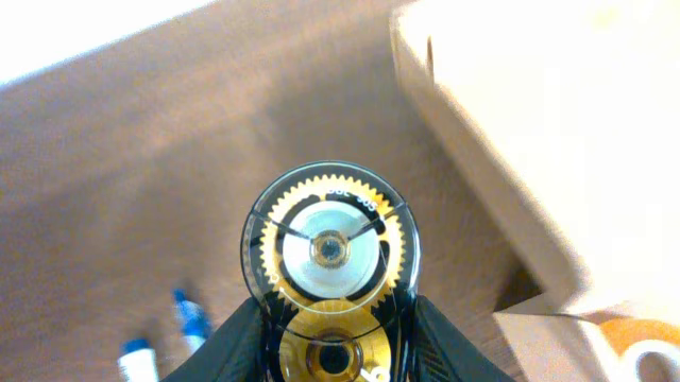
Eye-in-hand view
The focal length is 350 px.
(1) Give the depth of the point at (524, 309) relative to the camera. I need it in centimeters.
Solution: Around 20.7 centimeters.
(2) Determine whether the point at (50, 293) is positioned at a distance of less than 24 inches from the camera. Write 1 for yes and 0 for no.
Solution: 1
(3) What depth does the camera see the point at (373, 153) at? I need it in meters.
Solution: Around 0.262 meters.
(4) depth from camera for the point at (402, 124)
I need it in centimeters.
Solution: It's about 26.6 centimeters away.
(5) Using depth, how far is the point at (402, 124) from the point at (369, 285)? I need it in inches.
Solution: They're about 7.7 inches apart.
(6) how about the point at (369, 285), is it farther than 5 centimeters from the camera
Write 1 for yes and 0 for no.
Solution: 1
